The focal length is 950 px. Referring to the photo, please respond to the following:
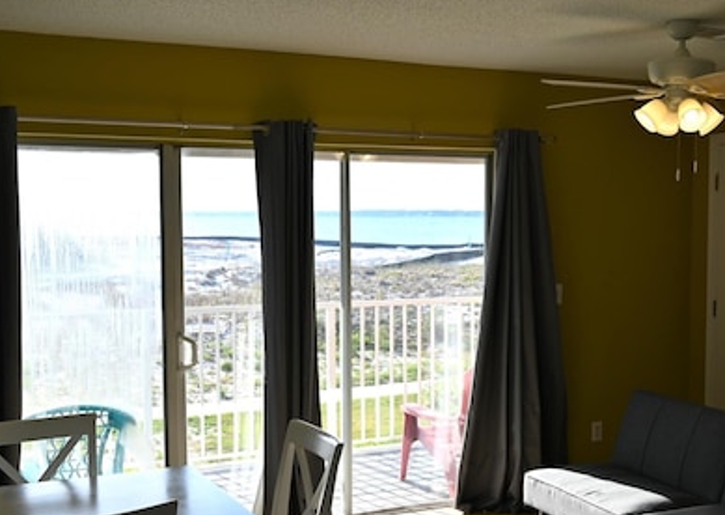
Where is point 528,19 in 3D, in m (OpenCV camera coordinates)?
(0.68, -0.98, 3.95)

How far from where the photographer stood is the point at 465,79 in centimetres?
513

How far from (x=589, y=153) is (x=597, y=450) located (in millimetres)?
1737

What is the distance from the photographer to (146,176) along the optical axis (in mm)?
4435

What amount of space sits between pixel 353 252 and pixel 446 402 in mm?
1050

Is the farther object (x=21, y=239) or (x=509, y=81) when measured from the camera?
(x=509, y=81)

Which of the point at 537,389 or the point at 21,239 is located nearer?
the point at 21,239

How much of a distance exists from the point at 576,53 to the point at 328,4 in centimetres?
159

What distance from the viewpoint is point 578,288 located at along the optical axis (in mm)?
5501

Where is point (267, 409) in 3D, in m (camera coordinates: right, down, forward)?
(-0.45, 0.72, 4.52)

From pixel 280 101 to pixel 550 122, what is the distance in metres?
1.62

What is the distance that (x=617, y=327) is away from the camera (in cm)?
563

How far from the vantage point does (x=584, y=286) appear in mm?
5513

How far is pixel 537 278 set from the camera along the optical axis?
5185 millimetres

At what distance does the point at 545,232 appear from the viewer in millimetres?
5179

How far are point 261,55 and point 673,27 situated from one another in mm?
1888

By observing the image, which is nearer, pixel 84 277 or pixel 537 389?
pixel 84 277

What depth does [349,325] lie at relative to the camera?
197 inches

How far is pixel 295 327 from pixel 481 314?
111 cm

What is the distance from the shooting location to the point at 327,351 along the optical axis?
16.3 feet

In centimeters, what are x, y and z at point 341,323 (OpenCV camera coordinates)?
(-11, 35, 498)
